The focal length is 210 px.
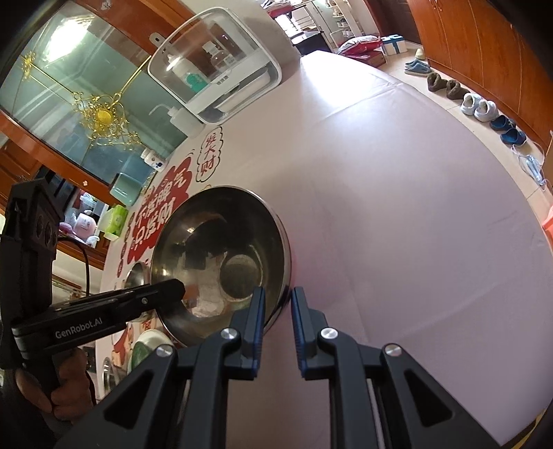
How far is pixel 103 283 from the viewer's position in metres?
0.628

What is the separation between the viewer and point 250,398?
0.172 meters

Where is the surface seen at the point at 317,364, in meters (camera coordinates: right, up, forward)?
(0.014, -0.046, 0.066)

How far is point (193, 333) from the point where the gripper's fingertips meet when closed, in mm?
76

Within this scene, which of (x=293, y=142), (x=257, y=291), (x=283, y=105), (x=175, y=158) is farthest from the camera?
(x=175, y=158)

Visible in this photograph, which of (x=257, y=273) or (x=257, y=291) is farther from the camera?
(x=257, y=273)

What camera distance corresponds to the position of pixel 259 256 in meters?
0.167

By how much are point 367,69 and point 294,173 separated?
0.285 metres

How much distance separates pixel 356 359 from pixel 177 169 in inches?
24.94

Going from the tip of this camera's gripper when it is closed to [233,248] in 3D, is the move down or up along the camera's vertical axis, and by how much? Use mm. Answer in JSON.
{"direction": "up", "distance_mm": 28}

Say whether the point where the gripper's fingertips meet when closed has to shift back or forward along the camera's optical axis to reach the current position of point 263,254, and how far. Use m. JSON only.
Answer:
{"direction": "forward", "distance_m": 0.034}

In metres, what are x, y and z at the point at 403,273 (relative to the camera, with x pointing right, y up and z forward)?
(0.103, -0.029, 0.150)

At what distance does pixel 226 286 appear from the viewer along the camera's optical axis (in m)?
0.175

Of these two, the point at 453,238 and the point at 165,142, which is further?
the point at 165,142

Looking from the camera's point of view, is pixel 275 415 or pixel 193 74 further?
pixel 193 74

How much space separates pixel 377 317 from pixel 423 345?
4.7 centimetres

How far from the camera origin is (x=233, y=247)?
178 millimetres

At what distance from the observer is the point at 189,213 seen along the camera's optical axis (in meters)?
0.170

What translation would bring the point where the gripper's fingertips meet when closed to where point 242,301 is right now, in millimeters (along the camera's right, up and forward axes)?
(-30, -15, 37)

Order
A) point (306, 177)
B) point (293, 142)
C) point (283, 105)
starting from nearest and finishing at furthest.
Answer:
point (306, 177) < point (293, 142) < point (283, 105)

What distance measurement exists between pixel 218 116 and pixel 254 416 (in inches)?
24.34

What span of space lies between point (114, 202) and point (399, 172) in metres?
1.148

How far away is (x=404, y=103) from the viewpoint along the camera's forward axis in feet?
0.690

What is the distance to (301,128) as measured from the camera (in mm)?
300

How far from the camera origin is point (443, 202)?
14.8cm

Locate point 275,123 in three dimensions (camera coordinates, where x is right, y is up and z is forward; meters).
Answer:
(-0.004, 0.212, 0.349)

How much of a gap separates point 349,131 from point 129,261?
2.042ft
